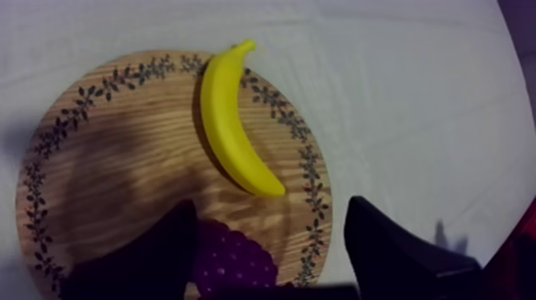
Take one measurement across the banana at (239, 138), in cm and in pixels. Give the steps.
True span ~ 13.9 cm
Edges: (222, 52), (251, 192)
Span in pixels = sqrt((251 - 222)**2 + (192 - 52)**2) = 143 px
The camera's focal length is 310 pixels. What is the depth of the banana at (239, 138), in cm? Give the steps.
Depth = focal length * true span / span in pixels = 310 * 13.9 / 143 = 30.1 cm
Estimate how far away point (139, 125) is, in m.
0.273
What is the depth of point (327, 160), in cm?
35.2
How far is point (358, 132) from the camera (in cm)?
37.5
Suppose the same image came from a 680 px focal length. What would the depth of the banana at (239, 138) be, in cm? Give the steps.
Depth = focal length * true span / span in pixels = 680 * 13.9 / 143 = 66.1 cm
